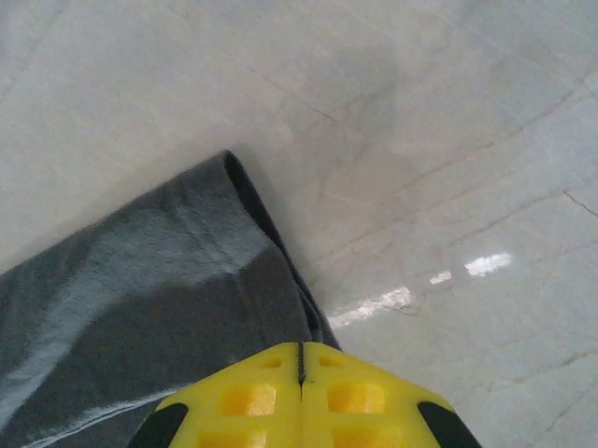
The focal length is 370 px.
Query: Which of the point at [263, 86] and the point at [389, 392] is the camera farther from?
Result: the point at [263, 86]
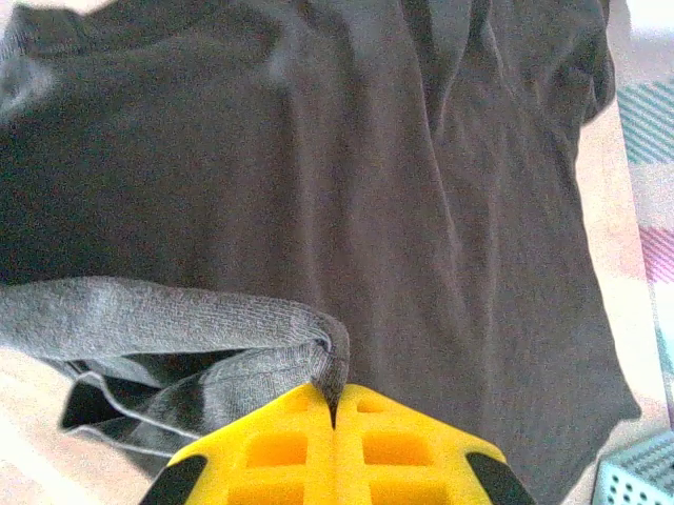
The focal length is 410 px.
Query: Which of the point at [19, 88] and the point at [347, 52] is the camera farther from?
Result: the point at [347, 52]
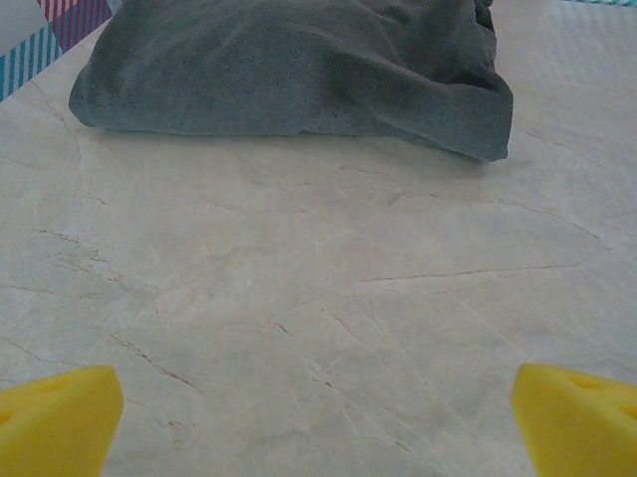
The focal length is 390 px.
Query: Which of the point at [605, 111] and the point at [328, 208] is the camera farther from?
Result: the point at [605, 111]
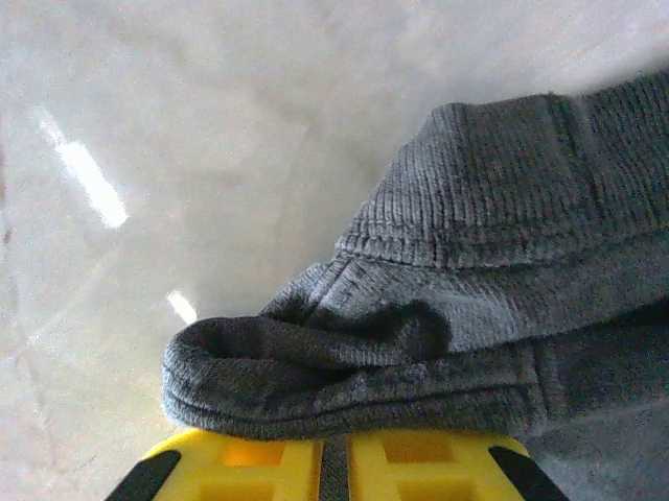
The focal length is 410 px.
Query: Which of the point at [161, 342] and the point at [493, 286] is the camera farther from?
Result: the point at [161, 342]
